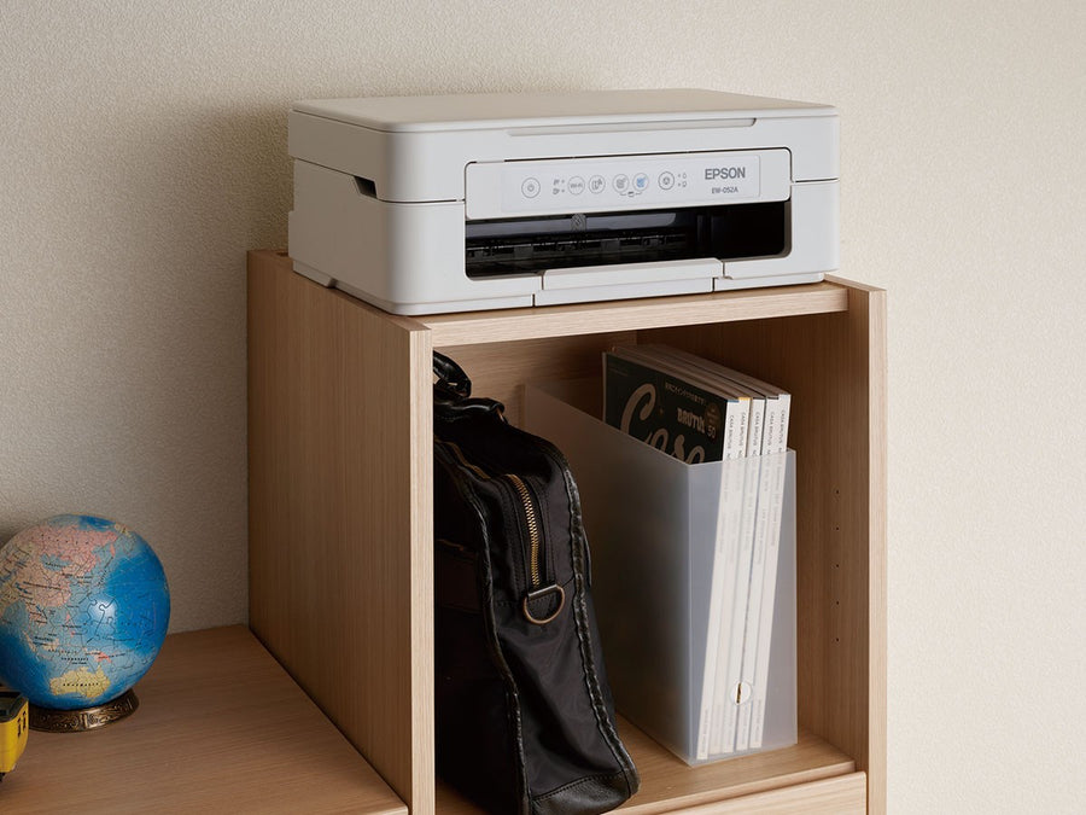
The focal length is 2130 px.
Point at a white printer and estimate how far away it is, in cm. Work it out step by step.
Position in the image: (560, 196)
Opposite edges: (295, 201), (835, 191)
Size in pixels = √((835 − 295)² + (201 − 191)²) = 540 px
Actual size ≈ 44.0 cm
Distance = focal length × actual size ÷ size in pixels = 2130 × 44.0 ÷ 540 = 173.6 cm
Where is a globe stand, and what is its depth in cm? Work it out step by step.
Position in the image: (83, 715)
Opposite edges: (30, 725), (139, 705)
Size in pixels = √((139 − 30)² + (725 − 705)²) = 111 px
Actual size ≈ 9.4 cm
Distance = focal length × actual size ÷ size in pixels = 2130 × 9.4 ÷ 111 = 180.4 cm
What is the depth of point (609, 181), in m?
1.714
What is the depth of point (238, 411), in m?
2.013
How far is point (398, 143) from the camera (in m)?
1.652
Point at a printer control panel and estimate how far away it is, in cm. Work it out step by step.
Position in the image: (624, 182)
Opposite edges: (465, 194), (790, 173)
Size in pixels = √((790 − 465)² + (194 − 173)²) = 326 px
Actual size ≈ 26.3 cm
Distance = focal length × actual size ÷ size in pixels = 2130 × 26.3 ÷ 326 = 171.8 cm
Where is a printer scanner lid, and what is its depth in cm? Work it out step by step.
Position in the image: (554, 108)
Opposite edges: (293, 108), (829, 108)
Size in pixels = 829 − 293 = 536 px
Actual size ≈ 44.5 cm
Distance = focal length × actual size ÷ size in pixels = 2130 × 44.5 ÷ 536 = 176.8 cm
